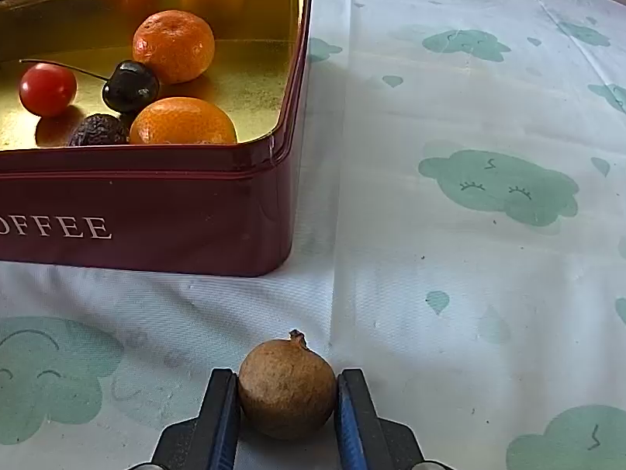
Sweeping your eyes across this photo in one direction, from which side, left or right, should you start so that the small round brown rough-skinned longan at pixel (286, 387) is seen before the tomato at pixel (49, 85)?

right

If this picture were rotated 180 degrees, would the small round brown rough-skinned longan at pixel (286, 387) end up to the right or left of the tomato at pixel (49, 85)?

left

